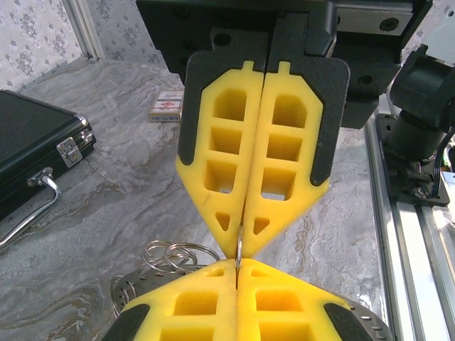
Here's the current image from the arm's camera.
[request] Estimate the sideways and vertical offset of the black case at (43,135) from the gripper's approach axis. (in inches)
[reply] 10.2 inches to the left, 1.8 inches down
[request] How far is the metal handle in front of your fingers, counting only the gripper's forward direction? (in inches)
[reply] approx. 9.9 inches
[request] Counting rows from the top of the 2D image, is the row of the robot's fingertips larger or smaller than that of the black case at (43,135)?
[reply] larger
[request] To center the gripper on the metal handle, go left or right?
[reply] left
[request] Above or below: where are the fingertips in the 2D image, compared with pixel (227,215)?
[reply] below
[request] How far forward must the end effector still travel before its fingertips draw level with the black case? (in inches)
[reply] approx. 11.3 inches
